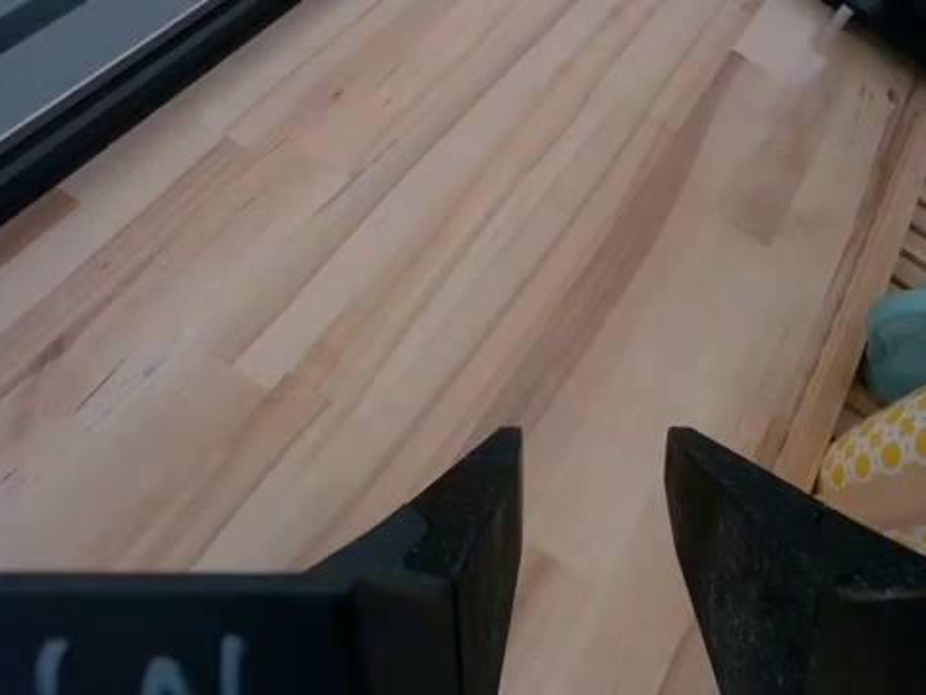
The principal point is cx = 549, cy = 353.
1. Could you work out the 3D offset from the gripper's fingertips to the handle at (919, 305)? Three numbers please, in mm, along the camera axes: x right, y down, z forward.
(172, -42, 195)
